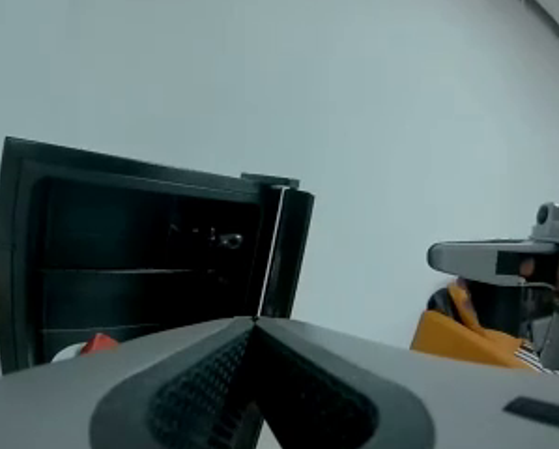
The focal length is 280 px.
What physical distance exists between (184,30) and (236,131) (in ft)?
1.47

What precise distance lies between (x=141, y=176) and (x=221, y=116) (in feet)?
2.56

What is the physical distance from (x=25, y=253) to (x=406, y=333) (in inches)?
63.78

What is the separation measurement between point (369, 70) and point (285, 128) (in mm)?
496

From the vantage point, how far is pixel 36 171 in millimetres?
223

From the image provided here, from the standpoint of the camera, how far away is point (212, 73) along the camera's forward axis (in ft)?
3.10

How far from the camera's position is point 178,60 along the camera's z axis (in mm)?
887

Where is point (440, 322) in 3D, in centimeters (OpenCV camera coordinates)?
(87.0, 55.1, 144.7)

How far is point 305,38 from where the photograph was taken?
3.326 ft

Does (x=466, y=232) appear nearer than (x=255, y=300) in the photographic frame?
No

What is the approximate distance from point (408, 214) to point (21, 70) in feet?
5.24

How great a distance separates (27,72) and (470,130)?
1.98 meters

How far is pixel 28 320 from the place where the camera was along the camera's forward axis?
252 mm

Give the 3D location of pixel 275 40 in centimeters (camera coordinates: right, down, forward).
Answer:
(-0.3, -73.8, 98.4)

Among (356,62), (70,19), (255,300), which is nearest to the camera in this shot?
(255,300)

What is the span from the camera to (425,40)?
118.3 cm

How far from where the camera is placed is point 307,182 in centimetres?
113.6

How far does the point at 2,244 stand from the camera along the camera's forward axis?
0.22 metres

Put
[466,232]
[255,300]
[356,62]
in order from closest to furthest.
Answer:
[255,300], [356,62], [466,232]

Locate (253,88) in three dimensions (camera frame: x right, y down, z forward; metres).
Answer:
(-0.096, -0.525, 1.005)

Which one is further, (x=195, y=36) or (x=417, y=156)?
(x=417, y=156)

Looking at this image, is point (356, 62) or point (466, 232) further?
point (466, 232)

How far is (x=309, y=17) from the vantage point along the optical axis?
1.00 metres
